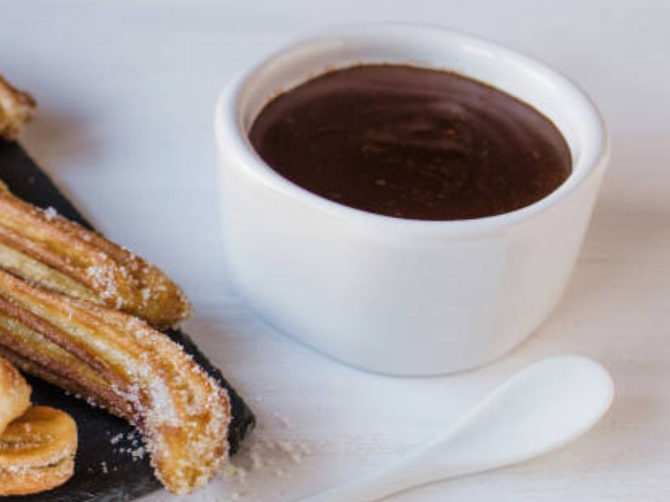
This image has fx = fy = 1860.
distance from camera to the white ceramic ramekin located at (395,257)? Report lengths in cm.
40.6cm
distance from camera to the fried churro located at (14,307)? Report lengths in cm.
41.8cm
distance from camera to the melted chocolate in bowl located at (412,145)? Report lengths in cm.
43.6cm
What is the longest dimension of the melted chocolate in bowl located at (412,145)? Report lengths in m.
0.075m
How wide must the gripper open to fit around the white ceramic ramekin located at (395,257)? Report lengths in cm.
8.2cm
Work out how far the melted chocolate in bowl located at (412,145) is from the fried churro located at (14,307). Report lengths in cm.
10.1cm
